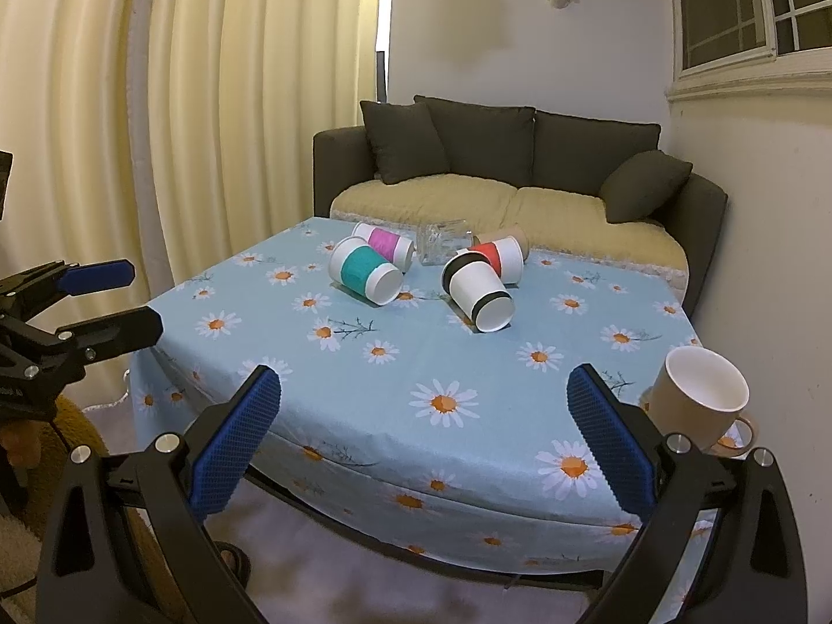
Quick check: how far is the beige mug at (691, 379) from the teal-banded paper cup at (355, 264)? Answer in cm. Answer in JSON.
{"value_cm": 41.9}
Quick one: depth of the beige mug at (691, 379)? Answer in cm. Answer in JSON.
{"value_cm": 25.7}
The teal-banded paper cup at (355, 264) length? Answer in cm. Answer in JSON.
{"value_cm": 10.8}
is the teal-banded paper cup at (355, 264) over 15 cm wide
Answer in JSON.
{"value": false}
